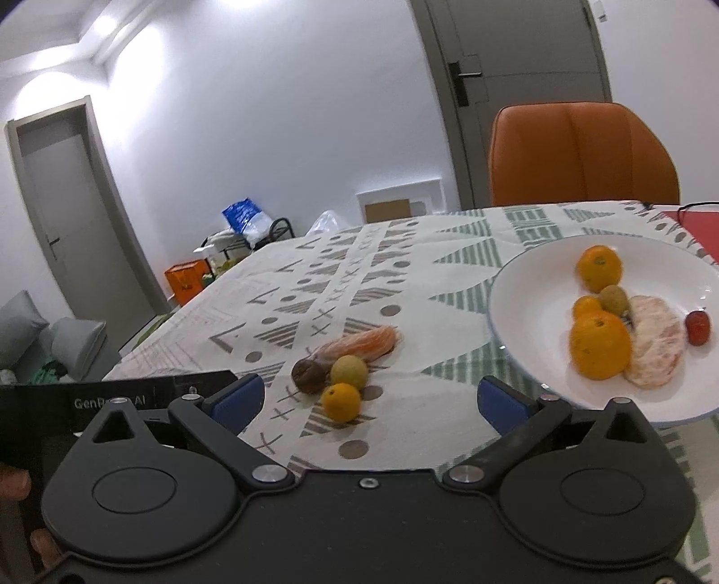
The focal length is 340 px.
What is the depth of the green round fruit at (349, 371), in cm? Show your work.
Real span: about 2.6 cm
Edge pixels: (331, 367), (368, 376)
Span in pixels = sqrt((368 - 331)^2 + (376 - 367)^2) = 38 px
Depth = focal length * real span / span in pixels = 340 * 2.6 / 38 = 23.3 cm
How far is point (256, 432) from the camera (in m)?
0.210
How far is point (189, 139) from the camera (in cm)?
180.2
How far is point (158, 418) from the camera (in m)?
0.075
